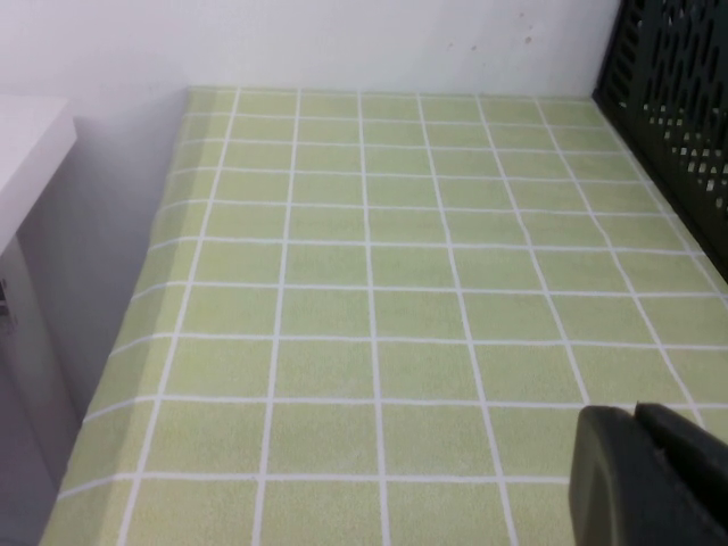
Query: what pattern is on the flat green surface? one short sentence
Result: It has a grid of thin white lines.
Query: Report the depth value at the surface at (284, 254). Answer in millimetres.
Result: 400
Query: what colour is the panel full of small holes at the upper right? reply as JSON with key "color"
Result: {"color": "black"}
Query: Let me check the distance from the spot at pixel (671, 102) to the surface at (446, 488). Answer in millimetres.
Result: 333
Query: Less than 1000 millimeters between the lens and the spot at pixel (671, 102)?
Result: yes
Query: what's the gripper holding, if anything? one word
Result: nothing
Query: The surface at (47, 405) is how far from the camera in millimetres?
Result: 687
